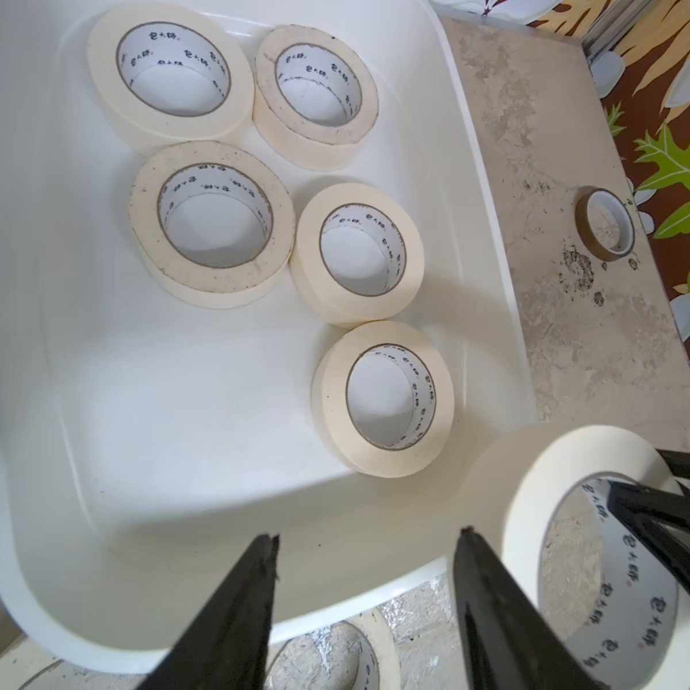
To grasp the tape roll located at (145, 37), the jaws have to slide left.
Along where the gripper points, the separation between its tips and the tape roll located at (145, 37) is 12.4in.
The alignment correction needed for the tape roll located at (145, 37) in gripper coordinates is 7.1in left and 5.9in up.
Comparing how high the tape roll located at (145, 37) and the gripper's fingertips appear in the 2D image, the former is higher.
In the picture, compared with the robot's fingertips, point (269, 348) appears higher.
